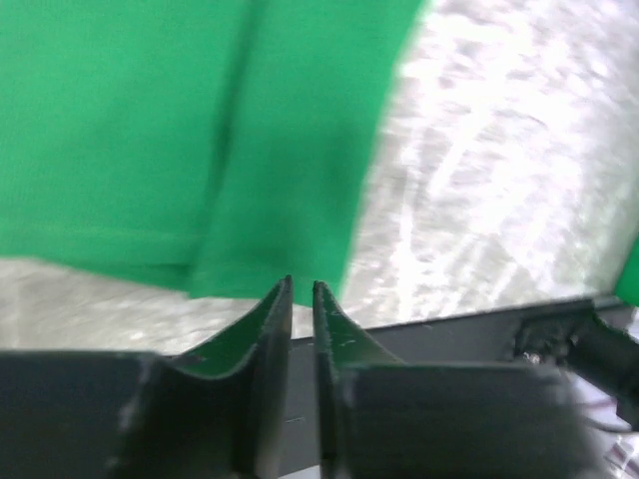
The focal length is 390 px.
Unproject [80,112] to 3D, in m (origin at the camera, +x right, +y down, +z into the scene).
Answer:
(-0.103, -0.056, 0.168)

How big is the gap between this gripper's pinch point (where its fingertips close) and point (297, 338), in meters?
0.124

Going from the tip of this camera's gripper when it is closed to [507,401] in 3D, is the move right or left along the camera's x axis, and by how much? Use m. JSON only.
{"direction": "right", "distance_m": 0.021}

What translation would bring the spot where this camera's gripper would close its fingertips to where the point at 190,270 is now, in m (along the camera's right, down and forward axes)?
(-0.063, -0.002, 0.060)

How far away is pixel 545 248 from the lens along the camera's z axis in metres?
0.350

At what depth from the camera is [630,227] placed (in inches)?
15.73

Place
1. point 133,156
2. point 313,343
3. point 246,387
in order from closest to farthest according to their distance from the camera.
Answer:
point 246,387 → point 133,156 → point 313,343

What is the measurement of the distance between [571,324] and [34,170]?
18.20 inches

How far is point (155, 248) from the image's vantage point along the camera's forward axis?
199 millimetres

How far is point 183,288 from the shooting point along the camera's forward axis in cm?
21.3

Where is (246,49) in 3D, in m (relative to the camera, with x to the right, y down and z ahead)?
(-0.034, -0.092, 0.185)

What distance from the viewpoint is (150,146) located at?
0.184m

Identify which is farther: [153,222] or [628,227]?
[628,227]

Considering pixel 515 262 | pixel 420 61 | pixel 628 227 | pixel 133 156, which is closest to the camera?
pixel 133 156

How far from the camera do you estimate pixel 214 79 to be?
0.185m

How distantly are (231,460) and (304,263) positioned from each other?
17.1cm

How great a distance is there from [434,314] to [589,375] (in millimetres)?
203

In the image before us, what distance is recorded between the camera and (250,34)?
0.183 meters

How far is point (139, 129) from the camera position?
17.9 centimetres

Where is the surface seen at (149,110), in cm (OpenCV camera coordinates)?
(-7.8, -6.1, 17.9)

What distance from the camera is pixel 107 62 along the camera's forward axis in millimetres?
166

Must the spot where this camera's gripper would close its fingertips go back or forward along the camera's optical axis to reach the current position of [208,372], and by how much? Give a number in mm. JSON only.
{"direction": "back", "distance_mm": 84}

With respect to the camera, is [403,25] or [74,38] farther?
[403,25]

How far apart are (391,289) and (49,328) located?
0.210 metres

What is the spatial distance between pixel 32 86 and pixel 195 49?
0.068 meters

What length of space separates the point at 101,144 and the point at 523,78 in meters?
0.267
